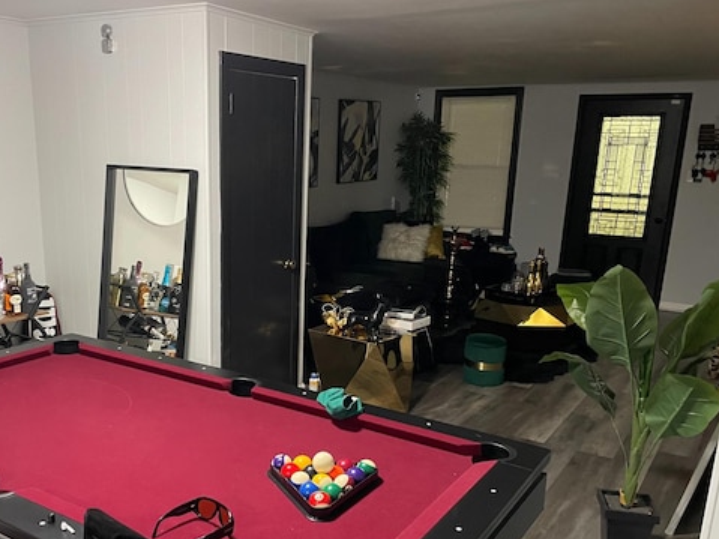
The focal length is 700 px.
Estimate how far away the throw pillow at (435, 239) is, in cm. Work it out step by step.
Endpoints: (434, 224), (434, 258)
Real span: about 33.9 cm
Span in pixels = 258 - 224 = 34 px
Depth = focal length * real span / span in pixels = 700 * 33.9 / 34 = 697.9 cm
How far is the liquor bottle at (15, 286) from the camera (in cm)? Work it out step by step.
Endpoints: (14, 265), (13, 313)
Real span: about 28.3 cm
Span in pixels = sqrt((14 - 13)^2 + (313 - 265)^2) = 48 px
Depth = focal length * real span / span in pixels = 700 * 28.3 / 48 = 412.7 cm
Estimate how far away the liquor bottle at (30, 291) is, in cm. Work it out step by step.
Endpoints: (28, 263), (32, 313)
Real span: about 30.1 cm
Span in pixels = sqrt((32 - 28)^2 + (313 - 263)^2) = 50 px
Depth = focal length * real span / span in pixels = 700 * 30.1 / 50 = 421.4 cm
